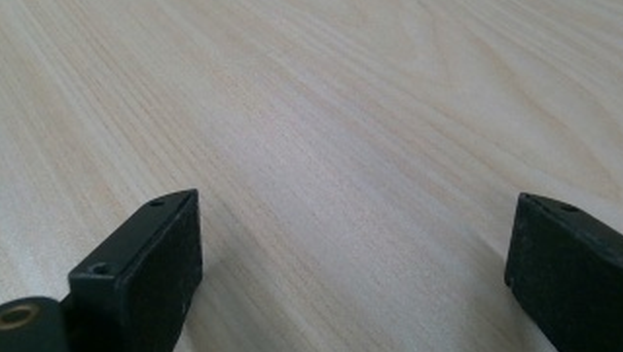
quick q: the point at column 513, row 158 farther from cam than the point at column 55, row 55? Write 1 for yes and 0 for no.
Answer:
0
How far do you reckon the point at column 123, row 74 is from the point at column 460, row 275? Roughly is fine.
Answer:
12 cm.
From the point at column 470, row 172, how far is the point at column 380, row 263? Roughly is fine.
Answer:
4 cm.
